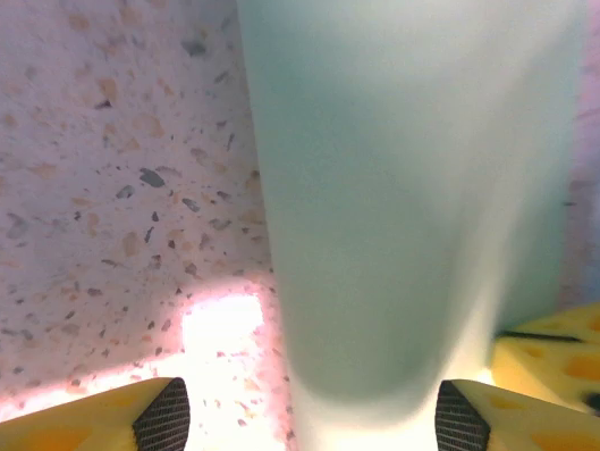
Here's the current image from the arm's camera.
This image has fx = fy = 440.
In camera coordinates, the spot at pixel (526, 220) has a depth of 120 mm.
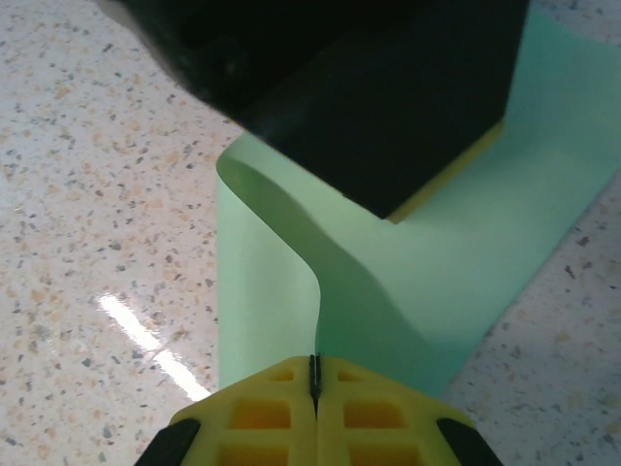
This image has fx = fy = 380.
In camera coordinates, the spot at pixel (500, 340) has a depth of 111 mm.
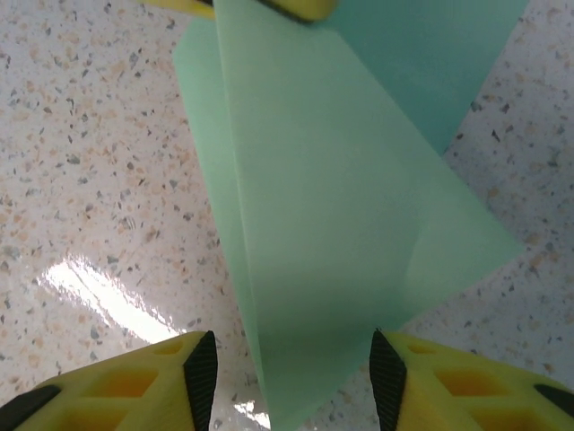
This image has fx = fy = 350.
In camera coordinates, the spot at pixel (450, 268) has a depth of 116 mm.
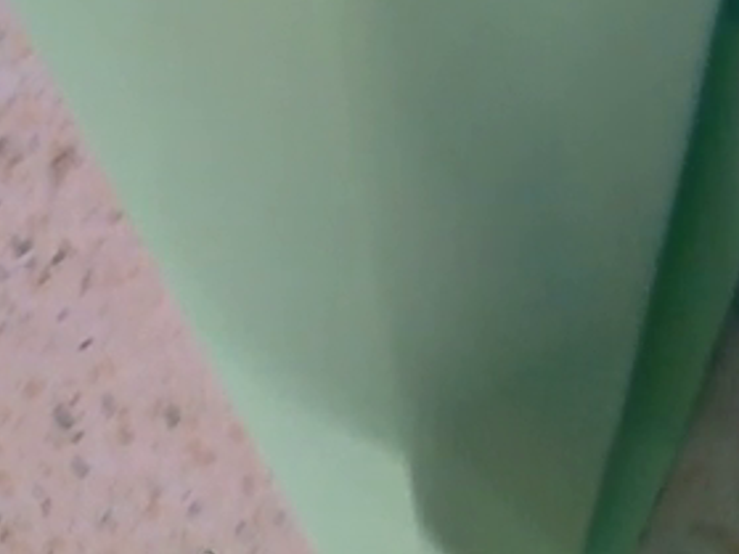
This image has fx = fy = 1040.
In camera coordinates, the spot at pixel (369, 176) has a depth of 105 mm.
